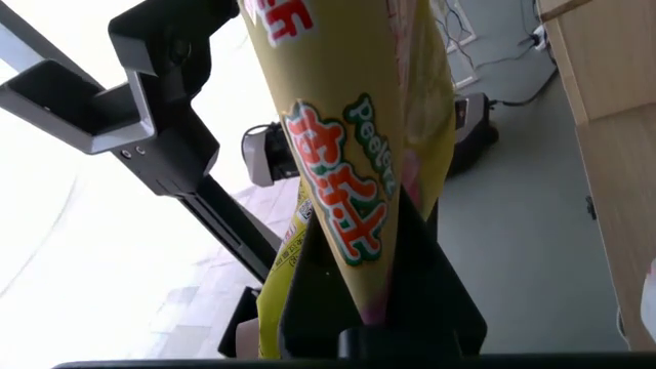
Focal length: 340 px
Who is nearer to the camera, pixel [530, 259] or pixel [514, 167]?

Pixel [530, 259].

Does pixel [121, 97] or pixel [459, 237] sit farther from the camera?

Pixel [459, 237].

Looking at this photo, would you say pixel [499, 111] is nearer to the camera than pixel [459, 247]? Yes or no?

No.

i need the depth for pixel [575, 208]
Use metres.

1.39 m.

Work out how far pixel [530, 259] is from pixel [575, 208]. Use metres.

0.30 m.

